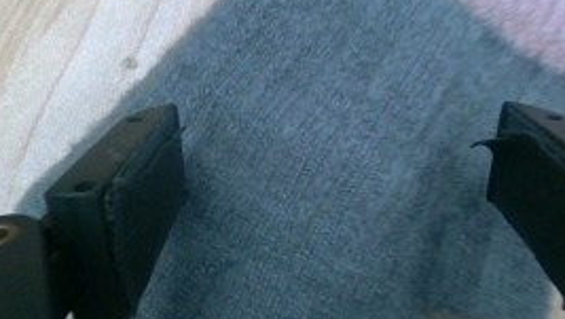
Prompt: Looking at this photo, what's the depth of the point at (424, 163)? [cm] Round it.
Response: 11 centimetres.

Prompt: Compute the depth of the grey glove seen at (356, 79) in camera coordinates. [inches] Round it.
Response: 5 inches.

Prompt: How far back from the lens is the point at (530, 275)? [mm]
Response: 103 millimetres.

